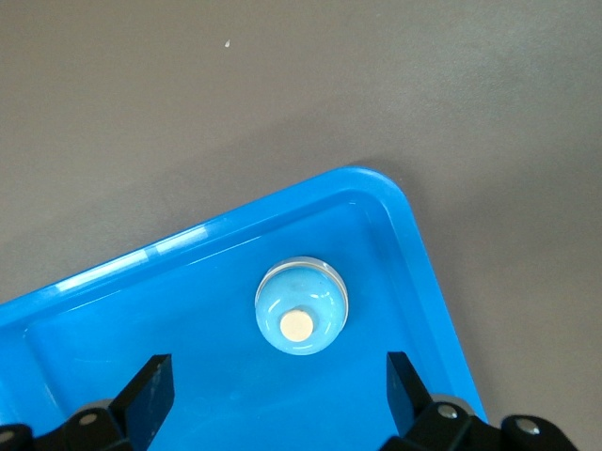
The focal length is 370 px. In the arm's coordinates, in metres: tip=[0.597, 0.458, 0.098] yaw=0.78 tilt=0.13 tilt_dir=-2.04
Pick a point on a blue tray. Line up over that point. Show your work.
Blue tray: at (113, 311)
Spot straight below the gripper: (295, 312)
Error right in the image ~ -0.143 m
Error up in the image ~ -0.020 m
Image right, in the arm's axes = (cos(yaw), sin(yaw)) = (cos(0.78), sin(0.78)) = (0.711, 0.703)
Image up, in the arm's axes = (-sin(yaw), cos(yaw)) = (-0.703, 0.711)
Move = error right * image right + error up * image up = -0.143 * (0.711, 0.703) + (-0.020) * (-0.703, 0.711) = (-0.088, -0.115) m
New position = tip + move = (0.597, 0.458) + (-0.088, -0.115) = (0.509, 0.343) m
Distance to move = sqrt((-0.088)**2 + (-0.115)**2) = 0.145 m
Lined up before moving (within 0.02 m)? 0.145 >= 0.02, so no
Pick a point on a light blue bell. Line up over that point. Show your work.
Light blue bell: at (301, 305)
Spot straight below the gripper: (295, 312)
Error right in the image ~ 0.004 m
Error up in the image ~ 0.002 m
Image right, in the arm's axes = (cos(yaw), sin(yaw)) = (cos(0.78), sin(0.78)) = (0.711, 0.703)
Image up, in the arm's axes = (-sin(yaw), cos(yaw)) = (-0.703, 0.711)
Move = error right * image right + error up * image up = 0.004 * (0.711, 0.703) + 0.002 * (-0.703, 0.711) = (0.001, 0.004) m
New position = tip + move = (0.597, 0.458) + (0.001, 0.004) = (0.598, 0.462) m
Distance to move = sqrt(0.001**2 + 0.004**2) = 0.004 m
Lined up before moving (within 0.02 m)? 0.004 < 0.02, so yes
